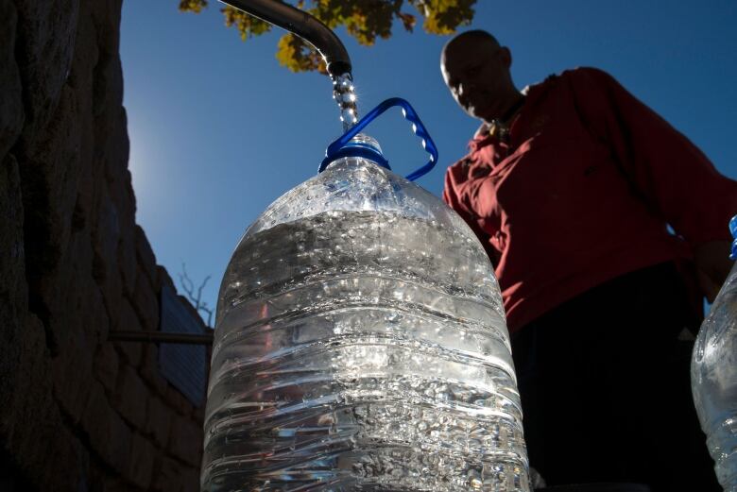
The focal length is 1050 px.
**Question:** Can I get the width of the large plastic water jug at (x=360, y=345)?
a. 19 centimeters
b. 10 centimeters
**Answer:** a

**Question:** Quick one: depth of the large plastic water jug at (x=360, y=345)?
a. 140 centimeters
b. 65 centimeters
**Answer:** b

